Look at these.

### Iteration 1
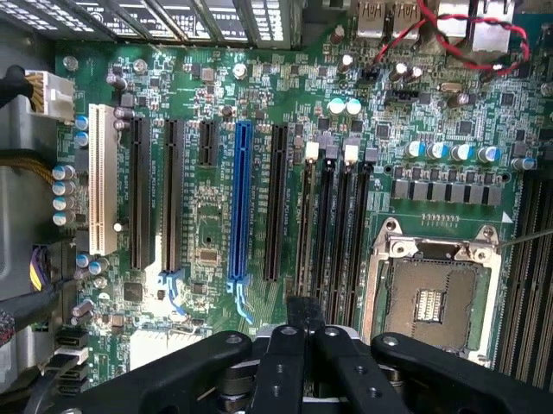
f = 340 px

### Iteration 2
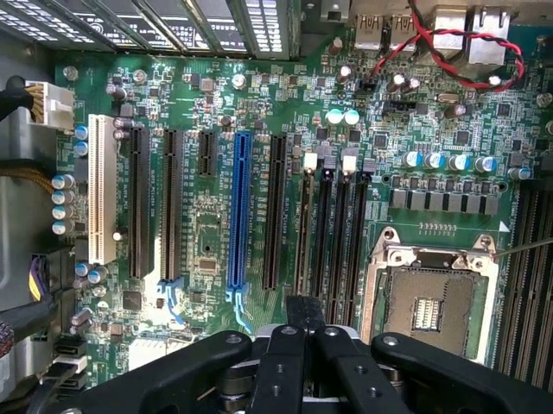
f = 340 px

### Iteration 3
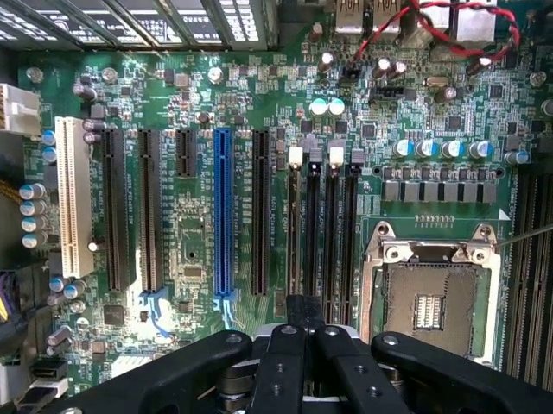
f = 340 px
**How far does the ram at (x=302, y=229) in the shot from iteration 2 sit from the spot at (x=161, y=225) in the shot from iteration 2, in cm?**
The spot at (x=161, y=225) in the shot from iteration 2 and the ram at (x=302, y=229) in the shot from iteration 2 sit about 8.5 cm from each other.

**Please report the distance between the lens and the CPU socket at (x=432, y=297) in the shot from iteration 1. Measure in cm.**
Along the camera's viewing axis, the CPU socket at (x=432, y=297) in the shot from iteration 1 is 20.3 cm out.

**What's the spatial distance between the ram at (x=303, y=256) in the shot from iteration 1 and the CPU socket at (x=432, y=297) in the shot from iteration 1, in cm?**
A straight line from the ram at (x=303, y=256) in the shot from iteration 1 to the CPU socket at (x=432, y=297) in the shot from iteration 1 would be 8.2 cm long.

